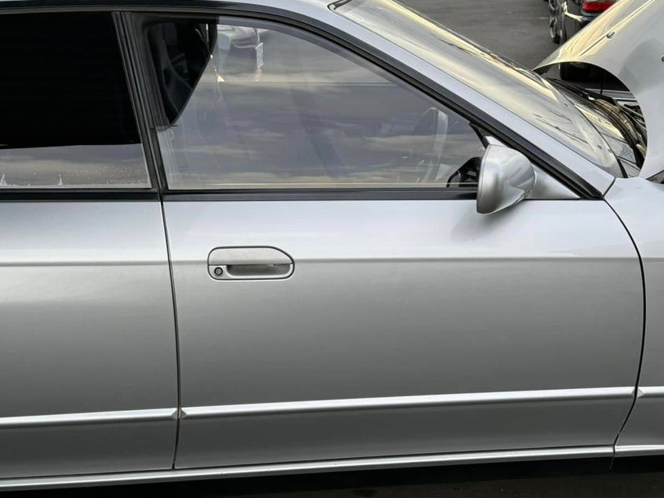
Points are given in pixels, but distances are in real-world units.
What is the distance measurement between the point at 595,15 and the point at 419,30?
6.72 meters

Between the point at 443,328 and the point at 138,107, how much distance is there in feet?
3.15

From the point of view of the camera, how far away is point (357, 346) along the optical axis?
2577mm

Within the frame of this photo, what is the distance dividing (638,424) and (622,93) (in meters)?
1.78

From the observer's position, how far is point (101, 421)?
264cm

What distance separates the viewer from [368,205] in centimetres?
261

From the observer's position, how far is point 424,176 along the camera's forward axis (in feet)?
8.80

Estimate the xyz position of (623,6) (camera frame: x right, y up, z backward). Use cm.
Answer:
(117, 97, -400)

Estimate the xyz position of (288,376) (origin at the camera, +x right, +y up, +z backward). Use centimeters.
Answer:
(-11, -32, -260)

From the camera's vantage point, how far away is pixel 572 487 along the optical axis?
10.6ft

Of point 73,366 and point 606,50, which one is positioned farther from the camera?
point 606,50

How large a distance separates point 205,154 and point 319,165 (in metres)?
0.30

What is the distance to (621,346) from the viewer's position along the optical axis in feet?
8.61

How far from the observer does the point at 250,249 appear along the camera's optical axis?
2.54 meters

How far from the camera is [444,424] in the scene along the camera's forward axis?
8.87 feet

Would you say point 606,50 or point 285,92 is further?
point 606,50

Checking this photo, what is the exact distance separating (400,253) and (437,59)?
60 cm

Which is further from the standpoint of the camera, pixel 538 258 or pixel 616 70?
pixel 616 70

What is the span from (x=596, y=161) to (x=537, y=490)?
3.68 feet

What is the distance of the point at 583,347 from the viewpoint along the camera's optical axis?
2.62m

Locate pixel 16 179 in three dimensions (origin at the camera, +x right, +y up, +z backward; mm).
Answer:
(-796, 176, -2632)
